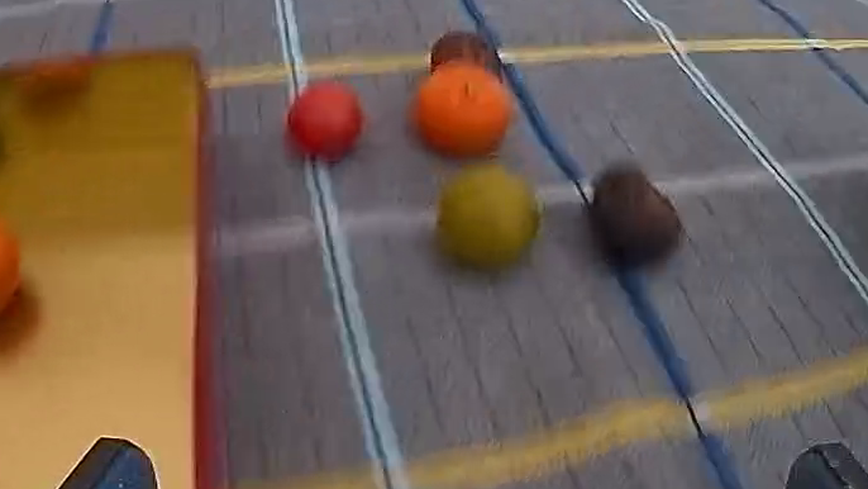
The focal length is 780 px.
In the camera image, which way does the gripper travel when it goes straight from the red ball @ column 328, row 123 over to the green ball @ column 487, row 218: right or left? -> right
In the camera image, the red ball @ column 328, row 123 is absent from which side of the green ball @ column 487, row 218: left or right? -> right
